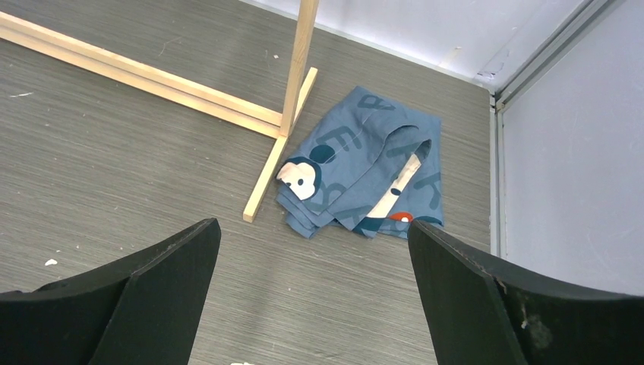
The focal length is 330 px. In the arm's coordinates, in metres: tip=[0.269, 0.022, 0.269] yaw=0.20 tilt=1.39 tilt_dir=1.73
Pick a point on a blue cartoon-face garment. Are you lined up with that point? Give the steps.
Blue cartoon-face garment: pixel (301, 172)
Going straight down, the gripper lands at: (269, 312)
Error right in the picture ≈ 0.026 m
Error up in the picture ≈ 0.163 m
Picture right, in the arm's axes = (cos(yaw), sin(yaw)) = (cos(0.20), sin(0.20)) = (0.980, 0.199)
Picture up, in the arm's axes = (-sin(yaw), cos(yaw)) = (-0.199, 0.980)
Move = error right × picture right + error up × picture up = 0.026 × (0.980, 0.199) + 0.163 × (-0.199, 0.980) = (-0.007, 0.165) m
New position = tip + move = (0.269, 0.022) + (-0.007, 0.165) = (0.262, 0.187) m
Distance to move = √((-0.007)² + 0.165²) = 0.165 m
Lined up (within 0.02 m)? 0.165 ≥ 0.02, so no
